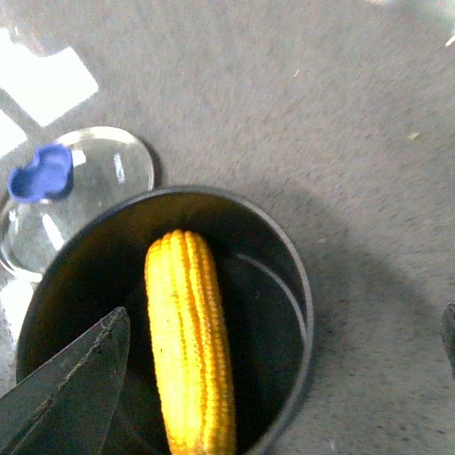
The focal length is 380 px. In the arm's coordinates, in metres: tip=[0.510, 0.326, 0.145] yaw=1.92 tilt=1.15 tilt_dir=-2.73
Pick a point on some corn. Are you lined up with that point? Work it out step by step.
Corn: pixel (191, 342)
Spot straight below the gripper: (293, 394)
Error right in the image ≈ -0.062 m
Error up in the image ≈ 0.040 m
Image right, in the arm's axes = (cos(yaw), sin(yaw)) = (cos(1.92), sin(1.92)) = (-0.342, 0.940)
Image up, in the arm's axes = (-sin(yaw), cos(yaw)) = (-0.940, -0.342)
Move = error right × image right + error up × image up = -0.062 × (-0.342, 0.940) + 0.040 × (-0.940, -0.342) = (-0.016, -0.072) m
Target = tip + move = (0.510, 0.326) + (-0.016, -0.072) = (0.494, 0.254) m
Distance to move = √((-0.016)² + (-0.072)²) = 0.074 m
Lined up (within 0.02 m)? 0.074 ≥ 0.02, so no
